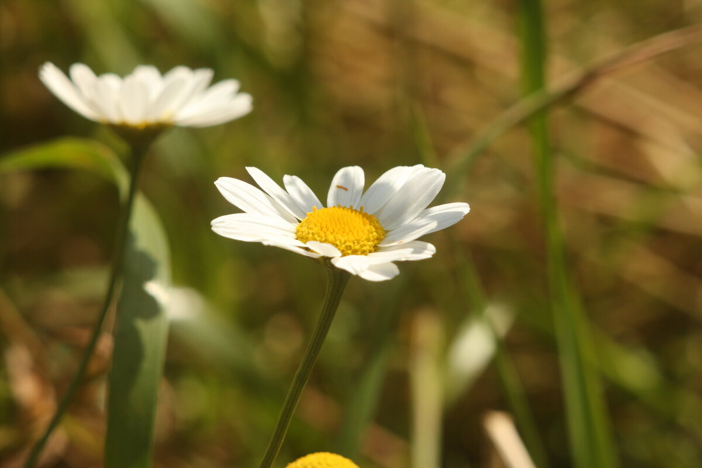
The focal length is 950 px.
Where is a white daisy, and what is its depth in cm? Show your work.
Position in the image: (344, 217)
Endpoints: (214, 220), (458, 220)
Span in the image = 458 − 214 = 244 px
Real span ≈ 3.0 cm
Distance from the camera = focal length × real span ÷ span in the image = 950 × 3.0 ÷ 244 = 11.7 cm
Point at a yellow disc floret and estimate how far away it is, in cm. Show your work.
Position in the image: (341, 229)
Endpoints: (298, 224), (385, 236)
Span in the image = √((385 − 298)² + (236 − 224)²) = 88 px
Real span ≈ 1.1 cm
Distance from the camera = focal length × real span ÷ span in the image = 950 × 1.1 ÷ 88 = 11.9 cm
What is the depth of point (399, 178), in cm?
12.7
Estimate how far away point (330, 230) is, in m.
0.117
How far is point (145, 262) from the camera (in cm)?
14.5
